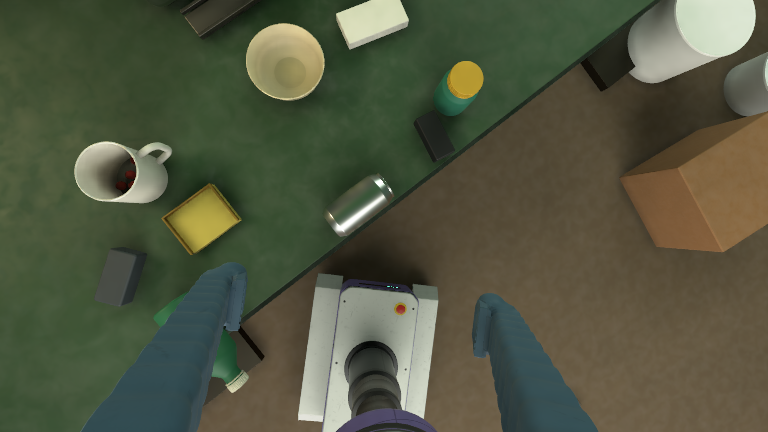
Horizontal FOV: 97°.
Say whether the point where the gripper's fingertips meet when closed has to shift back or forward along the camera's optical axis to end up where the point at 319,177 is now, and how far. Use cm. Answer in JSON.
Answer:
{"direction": "forward", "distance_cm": 33.6}

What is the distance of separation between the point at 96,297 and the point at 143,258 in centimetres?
8.8

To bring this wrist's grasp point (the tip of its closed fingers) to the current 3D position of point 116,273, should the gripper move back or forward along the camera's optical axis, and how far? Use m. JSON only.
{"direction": "forward", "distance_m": 0.270}

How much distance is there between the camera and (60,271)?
0.587 meters

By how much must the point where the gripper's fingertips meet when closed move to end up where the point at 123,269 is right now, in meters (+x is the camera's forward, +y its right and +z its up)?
(0.271, -0.411, -0.012)

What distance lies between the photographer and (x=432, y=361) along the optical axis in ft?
4.987

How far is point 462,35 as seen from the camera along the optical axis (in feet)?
2.158

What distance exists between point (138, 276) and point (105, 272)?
1.80 inches

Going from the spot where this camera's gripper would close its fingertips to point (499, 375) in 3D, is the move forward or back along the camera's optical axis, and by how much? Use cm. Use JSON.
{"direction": "back", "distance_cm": 10.8}

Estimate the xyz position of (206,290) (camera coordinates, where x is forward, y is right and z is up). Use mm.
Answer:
(211, -110, -46)

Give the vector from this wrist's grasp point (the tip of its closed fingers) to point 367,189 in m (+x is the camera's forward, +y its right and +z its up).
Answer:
(0.282, -0.009, 0.121)

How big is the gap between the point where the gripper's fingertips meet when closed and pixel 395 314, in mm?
1021

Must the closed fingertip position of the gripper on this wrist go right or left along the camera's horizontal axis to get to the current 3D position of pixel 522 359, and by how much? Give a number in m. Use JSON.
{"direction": "right", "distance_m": 0.084}

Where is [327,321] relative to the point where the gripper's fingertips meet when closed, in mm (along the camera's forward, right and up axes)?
(1061, -205, -341)

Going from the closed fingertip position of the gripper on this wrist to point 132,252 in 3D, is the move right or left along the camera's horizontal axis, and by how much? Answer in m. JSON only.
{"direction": "left", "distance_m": 0.403}

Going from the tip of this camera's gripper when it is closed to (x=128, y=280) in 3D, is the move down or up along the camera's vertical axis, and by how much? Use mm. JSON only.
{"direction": "down", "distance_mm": 30}

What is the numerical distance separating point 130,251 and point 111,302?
0.086 meters

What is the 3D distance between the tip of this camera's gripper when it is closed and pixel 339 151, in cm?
39.8

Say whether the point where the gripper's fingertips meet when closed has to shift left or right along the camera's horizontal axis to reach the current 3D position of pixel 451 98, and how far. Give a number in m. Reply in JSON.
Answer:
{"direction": "right", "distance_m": 0.133}

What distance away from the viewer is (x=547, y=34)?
673 millimetres
